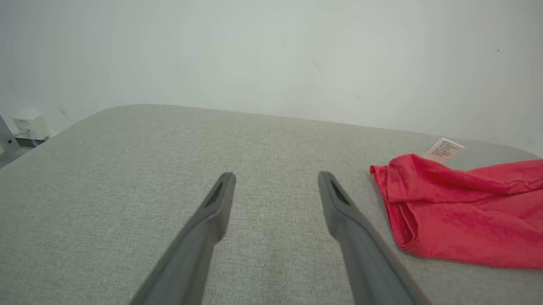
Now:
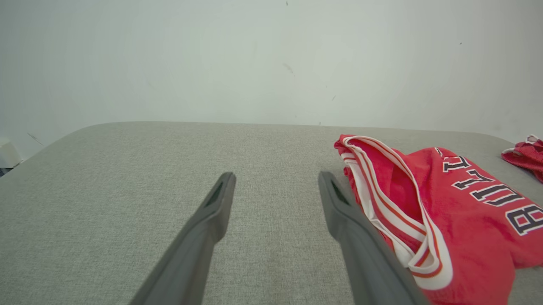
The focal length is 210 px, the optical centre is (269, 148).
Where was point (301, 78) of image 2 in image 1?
[326, 74]
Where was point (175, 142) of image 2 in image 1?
[202, 127]
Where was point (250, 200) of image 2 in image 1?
[275, 189]
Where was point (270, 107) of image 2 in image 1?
[292, 101]
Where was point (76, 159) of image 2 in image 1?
[108, 135]
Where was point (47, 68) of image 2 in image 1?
[81, 47]
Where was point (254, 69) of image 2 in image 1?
[280, 62]
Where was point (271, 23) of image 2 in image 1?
[302, 16]
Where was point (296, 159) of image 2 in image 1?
[321, 154]
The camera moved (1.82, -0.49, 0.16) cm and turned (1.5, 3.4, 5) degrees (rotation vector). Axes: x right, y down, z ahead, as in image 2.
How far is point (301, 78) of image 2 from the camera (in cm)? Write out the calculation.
In image 1: (326, 74)
Lens distortion: small
With the camera's turn undone = (326, 74) rotated by (-1.5, -3.4, -5) degrees = (306, 77)
Shift in x = 306 - 301 = 5 px, too small to triangulate
Depth by eye ≈ 67.2 cm
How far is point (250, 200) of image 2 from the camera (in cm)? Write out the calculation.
In image 1: (275, 189)
Lens distortion: small
With the camera's turn undone = (275, 189) rotated by (-1.5, -3.4, -5) degrees = (266, 195)
Shift in x = 266 - 250 = 16 px
Pixels from centre = 266 - 269 = -3 px
Depth = (focal length · move right - pixels from centre · move ahead) / shift = (210 · 1.82 - (-3) · 0.16) / 16 = (382.2 - (-0.48)) / 16 = 382.68 / 16 = 23.9 cm
